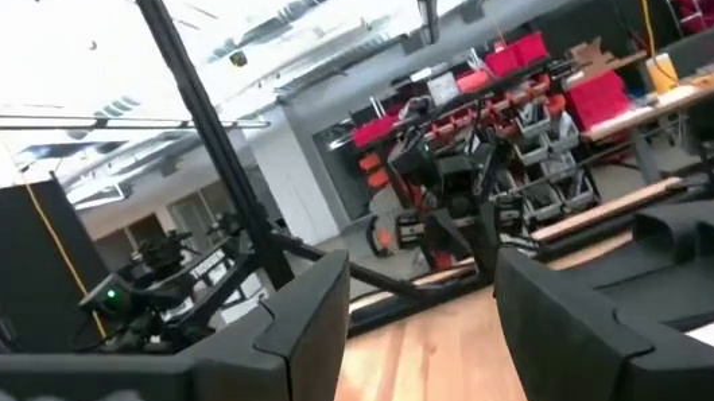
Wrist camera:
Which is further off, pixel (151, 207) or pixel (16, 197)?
pixel (151, 207)

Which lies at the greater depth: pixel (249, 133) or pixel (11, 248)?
pixel (249, 133)

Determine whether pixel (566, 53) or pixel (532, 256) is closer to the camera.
pixel (532, 256)

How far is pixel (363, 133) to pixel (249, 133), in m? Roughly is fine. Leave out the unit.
2.8

